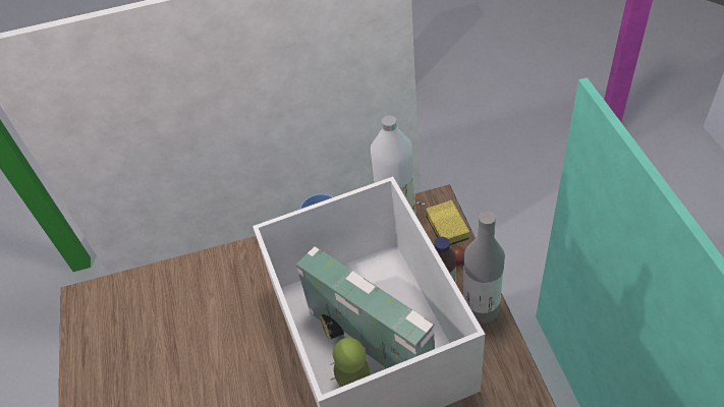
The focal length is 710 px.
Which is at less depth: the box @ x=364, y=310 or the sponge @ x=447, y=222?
the box
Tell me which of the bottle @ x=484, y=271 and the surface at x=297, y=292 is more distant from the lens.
the surface at x=297, y=292
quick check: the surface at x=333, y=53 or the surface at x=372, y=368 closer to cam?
the surface at x=372, y=368
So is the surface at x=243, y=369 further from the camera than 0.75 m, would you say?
yes
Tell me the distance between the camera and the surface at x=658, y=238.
1.42 m
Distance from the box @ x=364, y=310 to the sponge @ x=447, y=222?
0.39 m
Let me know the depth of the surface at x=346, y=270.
1.35 m
